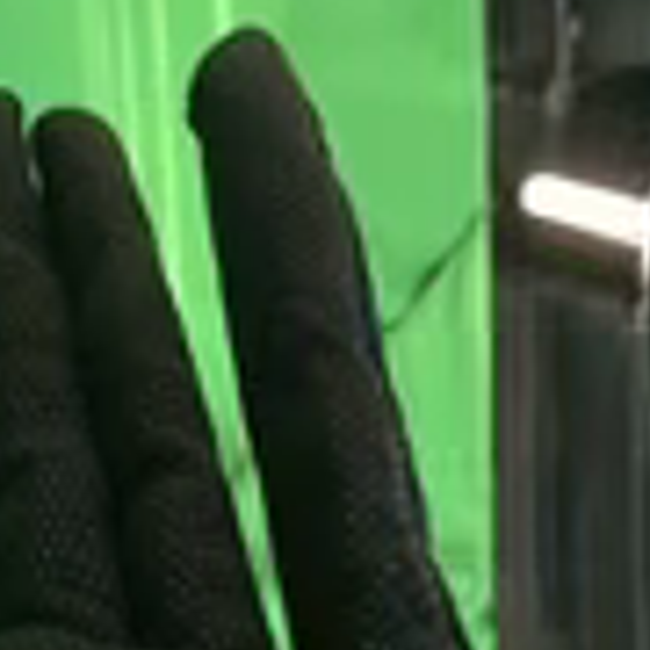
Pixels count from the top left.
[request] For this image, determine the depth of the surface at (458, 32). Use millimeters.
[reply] 1473
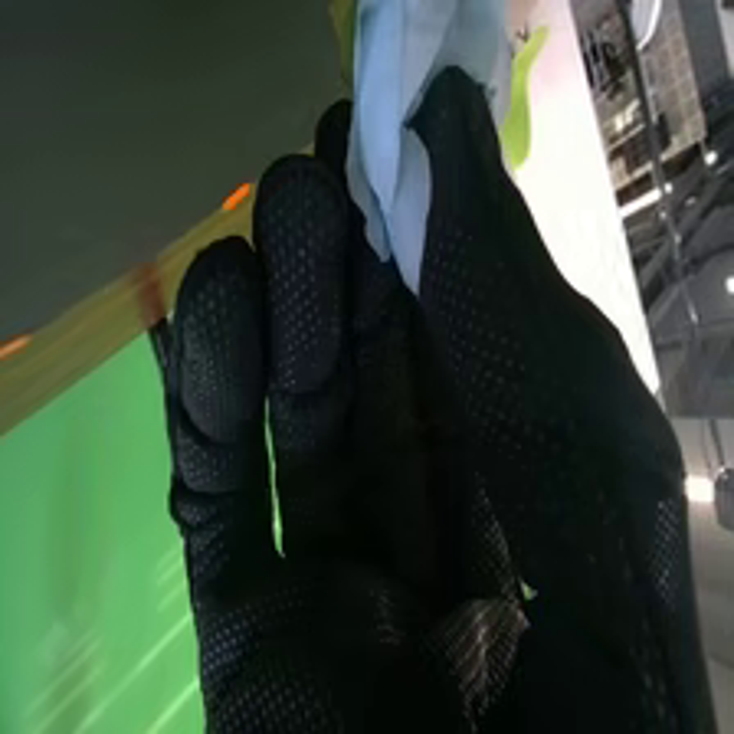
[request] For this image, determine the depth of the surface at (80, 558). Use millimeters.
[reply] 1016
